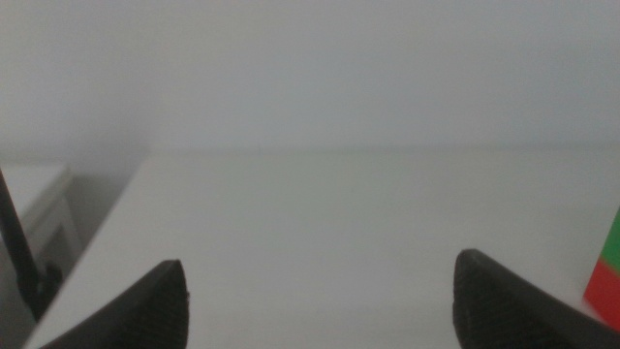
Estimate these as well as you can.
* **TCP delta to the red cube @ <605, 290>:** Right: 0.24 m, down: 0.15 m, forward: 0.21 m.
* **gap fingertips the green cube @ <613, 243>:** 0.34 m.
